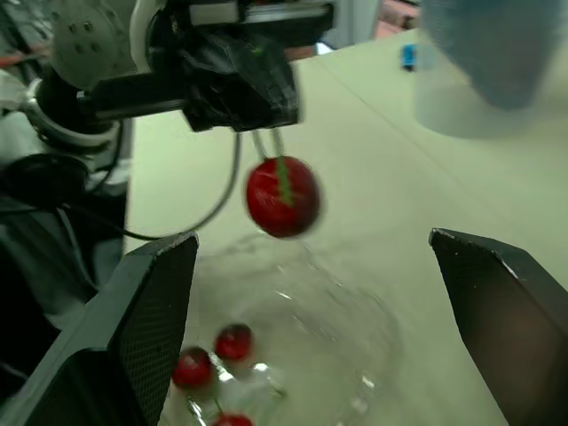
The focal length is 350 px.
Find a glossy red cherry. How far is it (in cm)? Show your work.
Pixel: (233, 345)
Edges: (216, 342), (252, 342)
Apparent span = 252 - 216 = 36 px
Real span ≈ 2.9 cm
Depth = focal length · real span / apparent span = 350 · 2.9 / 36 = 28.2 cm
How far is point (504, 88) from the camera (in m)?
0.405
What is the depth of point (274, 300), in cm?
31.2
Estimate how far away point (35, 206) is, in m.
0.296
